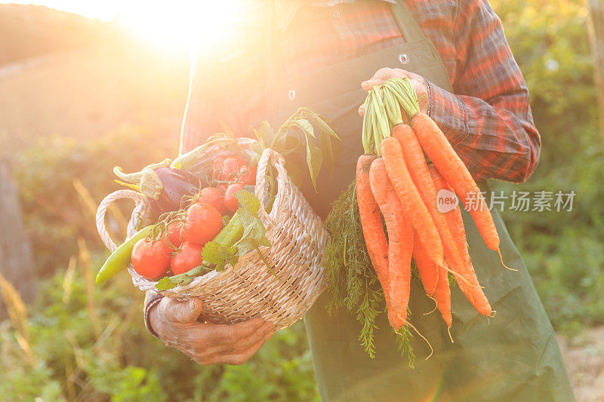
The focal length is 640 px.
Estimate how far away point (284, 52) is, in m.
0.831
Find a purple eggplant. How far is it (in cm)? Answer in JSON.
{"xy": [162, 185], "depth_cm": 80.3}
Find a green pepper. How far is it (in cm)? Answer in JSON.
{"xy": [121, 256], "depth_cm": 80.3}
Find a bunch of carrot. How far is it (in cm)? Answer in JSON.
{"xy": [415, 205], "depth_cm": 72.8}
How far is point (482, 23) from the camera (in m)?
0.812
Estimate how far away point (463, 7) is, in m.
0.810
